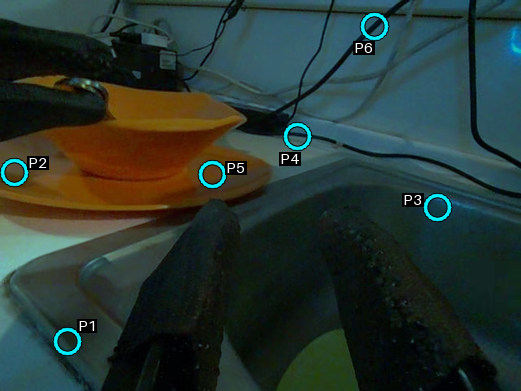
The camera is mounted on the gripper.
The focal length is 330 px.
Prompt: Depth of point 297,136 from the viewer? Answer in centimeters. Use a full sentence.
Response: The estimated depth of point 297,136 from the camera is 54.6 centimetres.

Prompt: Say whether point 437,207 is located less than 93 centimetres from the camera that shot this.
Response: Yes.

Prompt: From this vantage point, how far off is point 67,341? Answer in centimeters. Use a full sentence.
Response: The distance between the lens and point 67,341 is 12.0 centimetres.

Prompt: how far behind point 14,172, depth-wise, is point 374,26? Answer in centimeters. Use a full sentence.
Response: From the viewpoint, point 374,26 is farther than point 14,172 by approximately 15.7 centimetres.

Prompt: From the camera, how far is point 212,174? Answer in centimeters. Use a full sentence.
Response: The distance between the lens and point 212,174 is 29.5 centimetres.

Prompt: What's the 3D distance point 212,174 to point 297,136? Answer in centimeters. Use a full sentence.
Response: The 3D distance between point 212,174 and point 297,136 comes to 28.2 centimetres.

